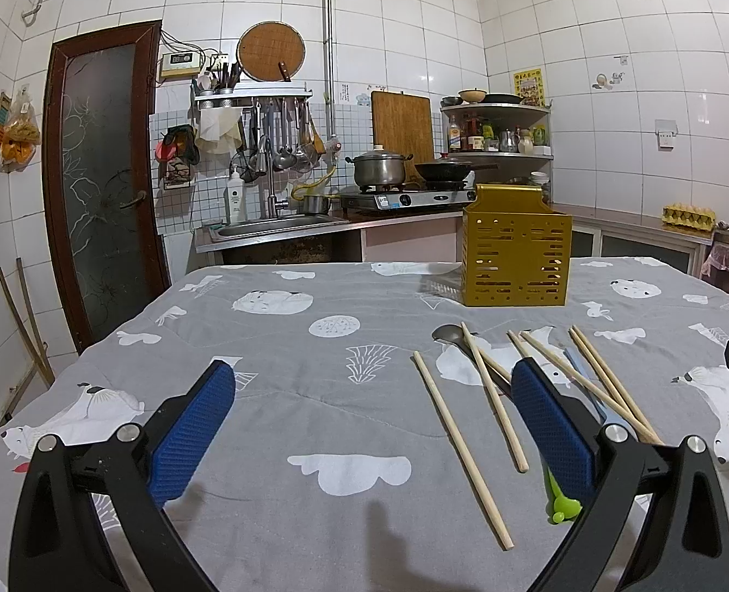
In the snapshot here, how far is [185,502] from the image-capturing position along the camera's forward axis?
16.1 centimetres

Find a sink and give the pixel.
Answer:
(279,225)

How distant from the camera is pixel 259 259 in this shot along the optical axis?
3.901ft

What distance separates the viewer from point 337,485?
187 millimetres

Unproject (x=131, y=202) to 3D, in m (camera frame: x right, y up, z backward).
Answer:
(-1.132, 0.427, -1.299)

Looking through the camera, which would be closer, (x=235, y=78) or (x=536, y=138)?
(x=235, y=78)

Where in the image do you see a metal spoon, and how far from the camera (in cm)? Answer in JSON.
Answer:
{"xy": [448, 334], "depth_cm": 37.6}

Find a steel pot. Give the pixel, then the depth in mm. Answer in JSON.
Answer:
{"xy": [377, 168], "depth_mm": 1444}

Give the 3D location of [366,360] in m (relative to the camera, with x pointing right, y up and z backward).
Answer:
(0.002, -0.065, -0.332)

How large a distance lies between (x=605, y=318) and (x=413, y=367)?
27.8 centimetres

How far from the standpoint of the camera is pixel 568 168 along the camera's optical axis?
5.791 ft

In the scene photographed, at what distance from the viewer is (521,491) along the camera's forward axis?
0.16 meters

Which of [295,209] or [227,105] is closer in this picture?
[227,105]

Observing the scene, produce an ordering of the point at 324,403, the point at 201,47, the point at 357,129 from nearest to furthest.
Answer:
the point at 324,403 → the point at 201,47 → the point at 357,129

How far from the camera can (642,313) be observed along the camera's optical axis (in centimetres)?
35.7

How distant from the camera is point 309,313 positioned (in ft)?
1.46

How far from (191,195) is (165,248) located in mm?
290

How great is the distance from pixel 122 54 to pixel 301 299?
170.3 centimetres

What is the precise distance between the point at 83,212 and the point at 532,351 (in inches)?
72.72

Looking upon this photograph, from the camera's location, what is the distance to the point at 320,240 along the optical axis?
4.223 ft
